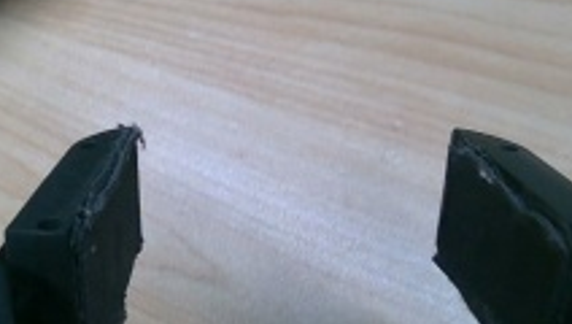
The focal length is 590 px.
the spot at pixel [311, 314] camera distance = 12.9 centimeters.
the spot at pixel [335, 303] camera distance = 13.0 centimeters.
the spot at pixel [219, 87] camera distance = 16.2 centimeters.
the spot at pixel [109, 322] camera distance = 7.9 centimeters.
